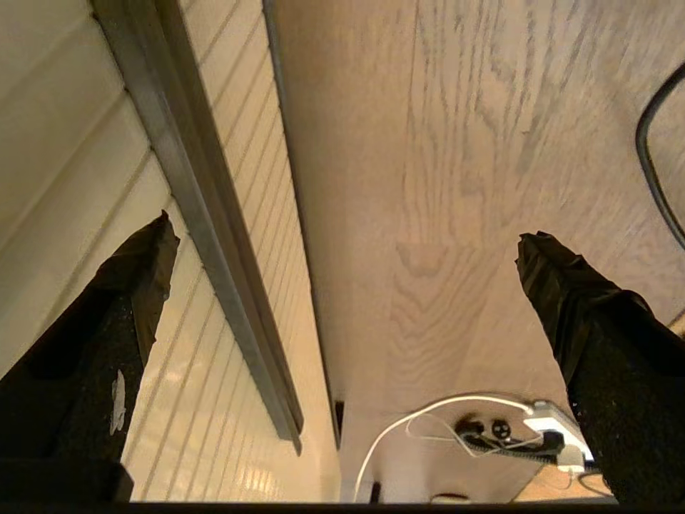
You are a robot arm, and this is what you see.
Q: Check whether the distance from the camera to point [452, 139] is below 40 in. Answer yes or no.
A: yes
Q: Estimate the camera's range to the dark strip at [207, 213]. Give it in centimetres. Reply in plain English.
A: The z-distance from the camera to the dark strip at [207, 213] is 17.5 cm.
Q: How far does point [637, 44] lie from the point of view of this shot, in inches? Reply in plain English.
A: The z-distance from the camera to point [637, 44] is 14.5 in.
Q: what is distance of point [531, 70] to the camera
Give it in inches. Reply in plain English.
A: From the viewpoint of this photo, point [531, 70] is 15.3 in away.
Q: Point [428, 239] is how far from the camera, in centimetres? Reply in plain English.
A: Point [428, 239] appears at a camera distance of 56.1 cm.
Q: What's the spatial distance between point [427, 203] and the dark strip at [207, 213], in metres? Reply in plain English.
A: The dark strip at [207, 213] lies at a distance from point [427, 203] of about 0.373 m.
